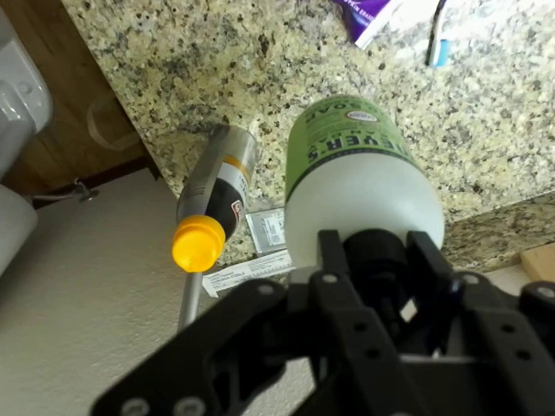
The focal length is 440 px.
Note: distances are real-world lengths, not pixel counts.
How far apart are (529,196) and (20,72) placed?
1303 mm

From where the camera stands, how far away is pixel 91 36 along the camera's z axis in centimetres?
42.3

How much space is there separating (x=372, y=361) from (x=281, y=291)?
0.130ft

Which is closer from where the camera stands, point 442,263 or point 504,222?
point 442,263

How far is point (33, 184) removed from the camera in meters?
1.467

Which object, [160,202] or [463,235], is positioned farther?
[160,202]

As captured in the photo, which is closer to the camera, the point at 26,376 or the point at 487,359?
the point at 487,359

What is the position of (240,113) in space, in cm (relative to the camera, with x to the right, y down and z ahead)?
(-3.7, -9.6, 45.0)

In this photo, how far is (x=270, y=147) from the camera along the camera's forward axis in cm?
46.5

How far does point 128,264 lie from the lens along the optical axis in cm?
84.3

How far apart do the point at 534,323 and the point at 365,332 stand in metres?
0.051

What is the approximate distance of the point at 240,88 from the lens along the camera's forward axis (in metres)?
0.437

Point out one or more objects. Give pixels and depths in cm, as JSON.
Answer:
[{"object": "granite", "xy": [485, 113], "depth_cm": 43.4}, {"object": "bottle", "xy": [358, 187], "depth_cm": 17.0}]

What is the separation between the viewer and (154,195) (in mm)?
1126

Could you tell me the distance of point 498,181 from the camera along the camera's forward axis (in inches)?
18.49

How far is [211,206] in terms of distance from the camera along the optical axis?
319 mm

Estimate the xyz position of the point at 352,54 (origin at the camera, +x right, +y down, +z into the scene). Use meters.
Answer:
(0.071, -0.145, 0.415)

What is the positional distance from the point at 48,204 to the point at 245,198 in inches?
46.52
